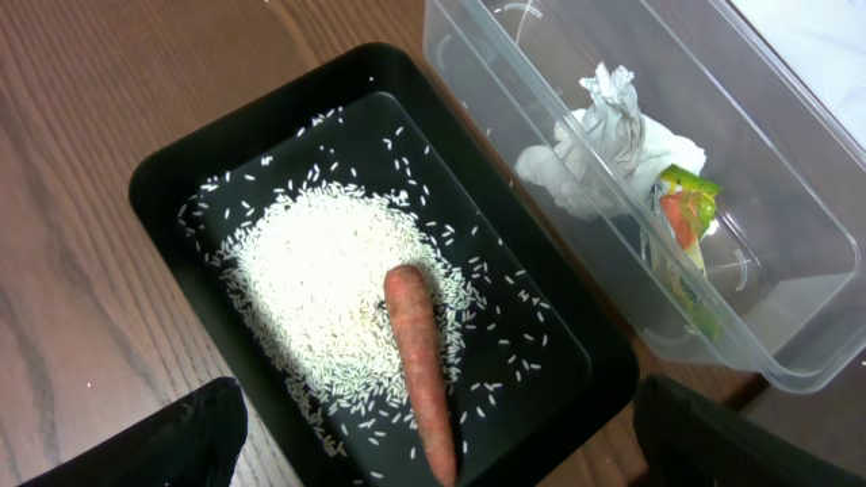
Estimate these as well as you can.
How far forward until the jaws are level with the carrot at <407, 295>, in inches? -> 5.8 inches
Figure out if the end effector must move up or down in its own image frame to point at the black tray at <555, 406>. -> Down
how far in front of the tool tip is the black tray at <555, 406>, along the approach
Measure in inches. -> 5.2 inches
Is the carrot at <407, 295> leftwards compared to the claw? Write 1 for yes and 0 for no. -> 1
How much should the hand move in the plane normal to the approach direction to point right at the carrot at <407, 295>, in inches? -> Left by 0.6 inches, down by 2.7 inches
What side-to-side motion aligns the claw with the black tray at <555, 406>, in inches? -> Right by 3.0 inches
